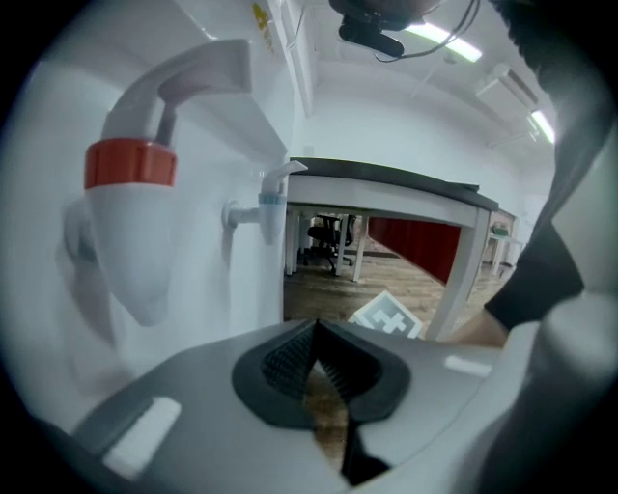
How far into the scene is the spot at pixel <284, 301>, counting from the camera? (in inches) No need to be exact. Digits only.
40
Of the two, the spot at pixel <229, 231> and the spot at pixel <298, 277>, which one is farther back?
spot at pixel <298, 277>
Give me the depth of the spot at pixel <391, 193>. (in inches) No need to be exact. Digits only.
9
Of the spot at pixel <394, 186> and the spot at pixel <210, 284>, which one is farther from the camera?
spot at pixel <394, 186>
